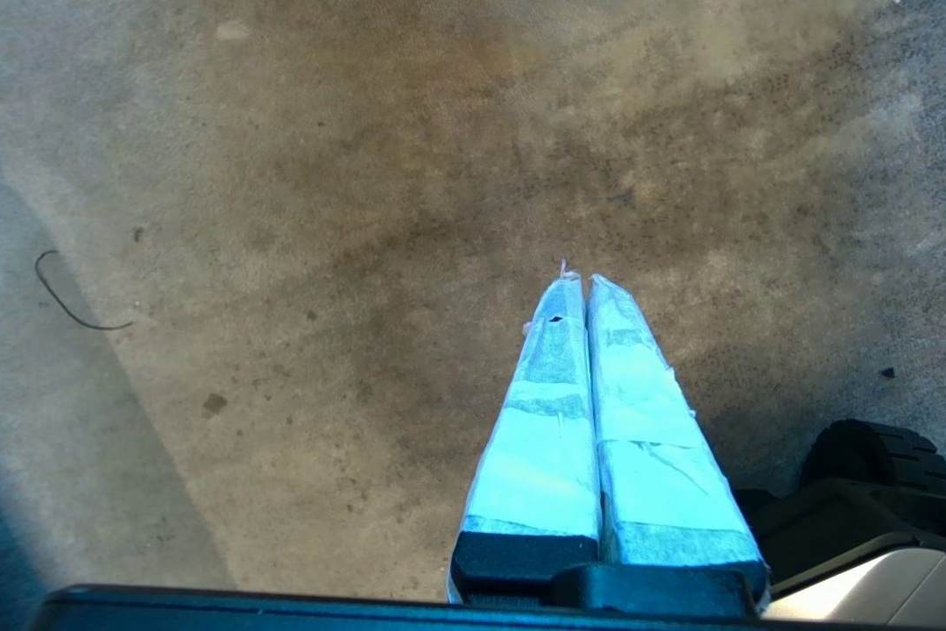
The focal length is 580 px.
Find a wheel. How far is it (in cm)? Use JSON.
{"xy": [865, 452], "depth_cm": 48.1}
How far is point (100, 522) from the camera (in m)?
0.596
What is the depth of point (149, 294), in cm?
53.9
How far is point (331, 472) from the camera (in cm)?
57.9
